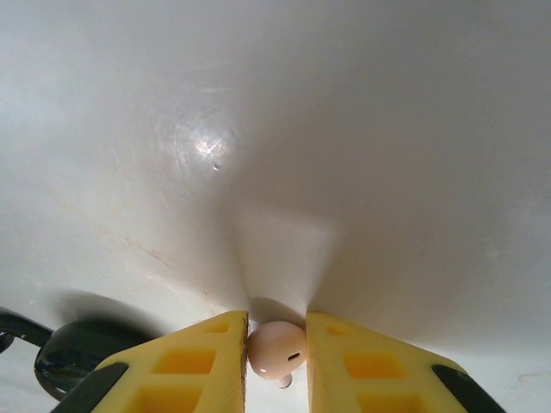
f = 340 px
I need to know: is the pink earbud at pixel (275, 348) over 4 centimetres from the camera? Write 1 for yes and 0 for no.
1
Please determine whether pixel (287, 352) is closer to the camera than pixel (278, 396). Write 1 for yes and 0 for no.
1
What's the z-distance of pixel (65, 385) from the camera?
10.9 centimetres
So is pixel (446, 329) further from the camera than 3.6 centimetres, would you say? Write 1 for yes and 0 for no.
1
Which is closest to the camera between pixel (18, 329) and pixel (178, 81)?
Pixel (178, 81)
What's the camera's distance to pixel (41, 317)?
12.9 centimetres
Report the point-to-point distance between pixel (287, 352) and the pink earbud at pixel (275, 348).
0.3 centimetres
